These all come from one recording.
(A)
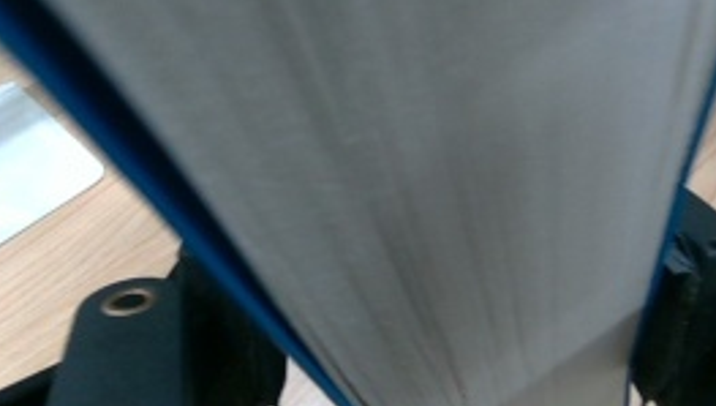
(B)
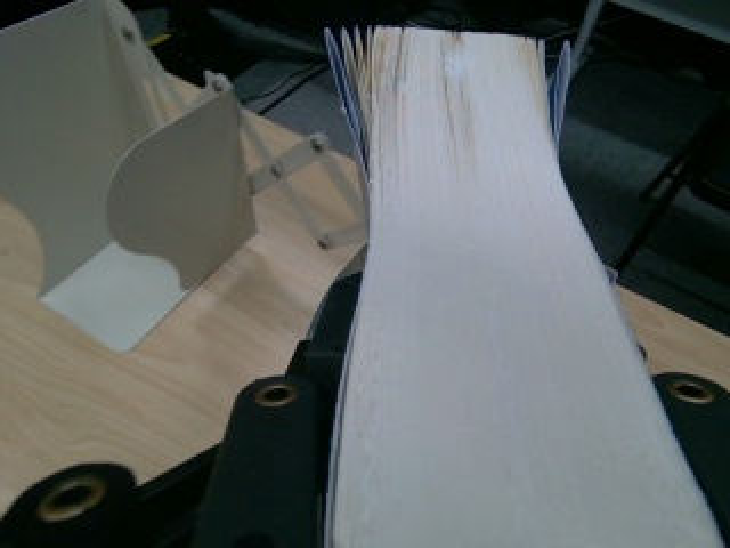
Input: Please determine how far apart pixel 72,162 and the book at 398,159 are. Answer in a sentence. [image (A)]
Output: From pixel 72,162 to the book at 398,159 it is 28.7 cm.
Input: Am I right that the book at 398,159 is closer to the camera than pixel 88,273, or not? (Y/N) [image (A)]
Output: Y
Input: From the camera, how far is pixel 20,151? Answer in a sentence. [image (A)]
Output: In camera coordinates, pixel 20,151 has a depth of 31.4 cm.
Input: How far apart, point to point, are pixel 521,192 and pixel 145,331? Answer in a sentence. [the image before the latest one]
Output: The distance of pixel 521,192 from pixel 145,331 is about 4.6 cm.
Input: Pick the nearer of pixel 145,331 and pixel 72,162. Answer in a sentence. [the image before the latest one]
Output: From the camera's viewpoint, the closer of pixel 145,331 and pixel 72,162 is pixel 145,331.
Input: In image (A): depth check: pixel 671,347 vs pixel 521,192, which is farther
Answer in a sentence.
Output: Of pixel 671,347 and pixel 521,192, the more remote from the camera is pixel 671,347.
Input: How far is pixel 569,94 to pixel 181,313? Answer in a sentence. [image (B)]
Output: The vector from pixel 569,94 to pixel 181,313 has a length of 166.6 cm.
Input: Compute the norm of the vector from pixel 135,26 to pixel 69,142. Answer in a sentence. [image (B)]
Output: The distance separating pixel 135,26 and pixel 69,142 is roughly 9.0 cm.
